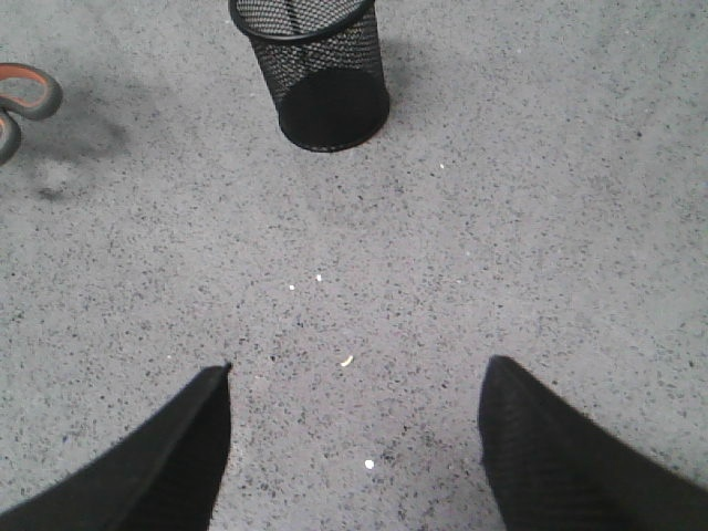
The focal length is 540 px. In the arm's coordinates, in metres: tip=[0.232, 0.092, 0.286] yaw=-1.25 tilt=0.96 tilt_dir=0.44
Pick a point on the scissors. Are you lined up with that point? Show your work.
Scissors: at (38, 110)
Spot straight below the gripper: (424, 519)
Gap right in the picture ≈ -0.230 m
Gap up in the picture ≈ 0.254 m
Picture right, in the arm's axes = (cos(yaw), sin(yaw)) = (cos(-1.25), sin(-1.25)) = (0.315, -0.949)
Picture up, in the arm's axes = (-sin(yaw), cos(yaw)) = (0.949, 0.315)
Move = gap right × picture right + gap up × picture up = -0.230 × (0.315, -0.949) + 0.254 × (0.949, 0.315) = (0.169, 0.298) m
New position = tip + move = (0.232, 0.092) + (0.169, 0.298) = (0.401, 0.390) m
Length of the move = √(0.169² + 0.298²) = 0.343 m
Lined up (within 0.02 m)? 0.343 ≥ 0.02, so no
